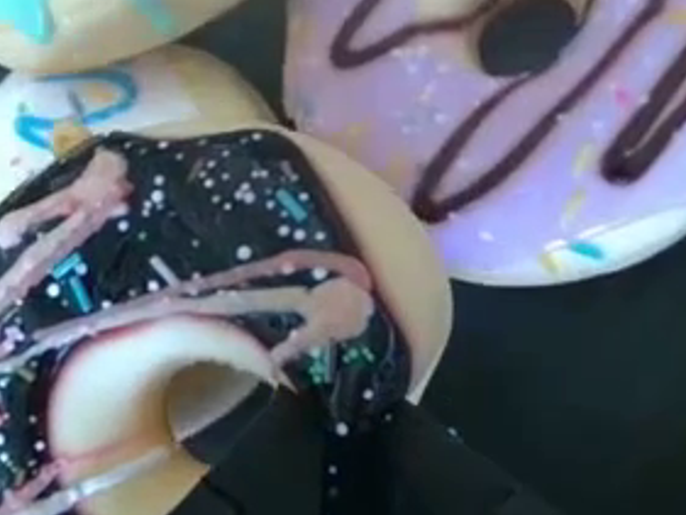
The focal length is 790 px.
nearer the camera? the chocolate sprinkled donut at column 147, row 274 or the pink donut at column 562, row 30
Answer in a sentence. When the chocolate sprinkled donut at column 147, row 274 and the pink donut at column 562, row 30 are compared by distance to the camera, the closer is the chocolate sprinkled donut.
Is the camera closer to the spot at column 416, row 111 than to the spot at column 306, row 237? No.
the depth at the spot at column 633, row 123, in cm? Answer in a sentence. In camera coordinates, the spot at column 633, row 123 has a depth of 11.9 cm.
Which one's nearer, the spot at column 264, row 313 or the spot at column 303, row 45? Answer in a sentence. Comparing the spot at column 264, row 313 with the spot at column 303, row 45, the nearer to the camera is the spot at column 264, row 313.
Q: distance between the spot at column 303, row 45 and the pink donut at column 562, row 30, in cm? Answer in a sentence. From the spot at column 303, row 45 to the pink donut at column 562, row 30 it is 4.2 cm.
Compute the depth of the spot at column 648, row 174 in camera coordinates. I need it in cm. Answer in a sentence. In camera coordinates, the spot at column 648, row 174 has a depth of 11.9 cm.
